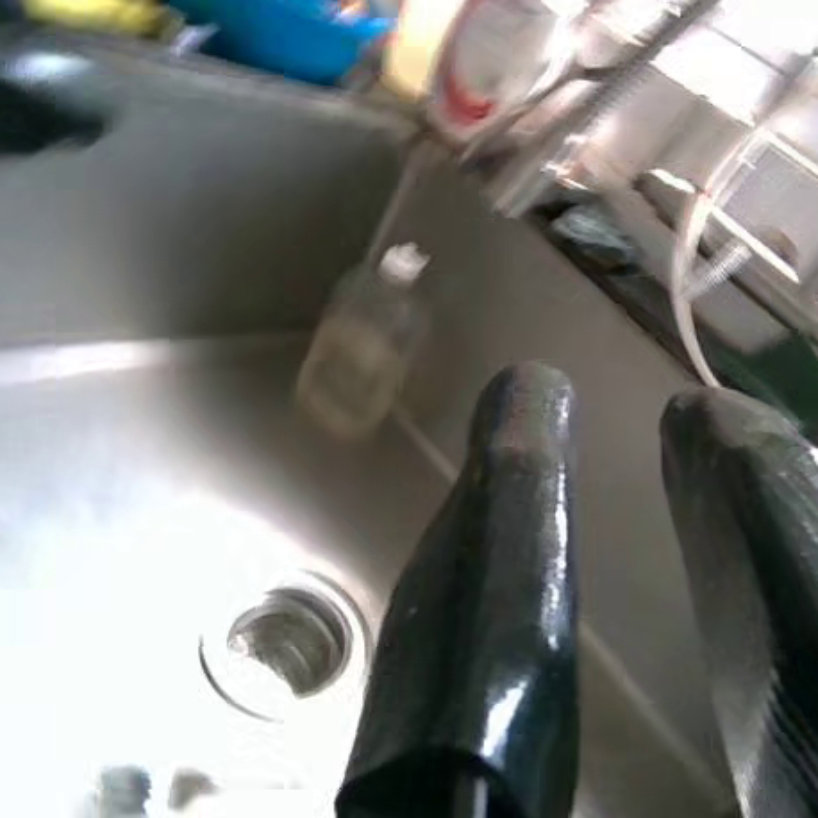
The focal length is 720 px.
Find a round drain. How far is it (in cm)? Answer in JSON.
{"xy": [295, 640], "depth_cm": 45.0}
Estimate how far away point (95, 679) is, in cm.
36.6
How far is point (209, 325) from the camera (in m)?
0.564
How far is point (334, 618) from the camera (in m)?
0.465
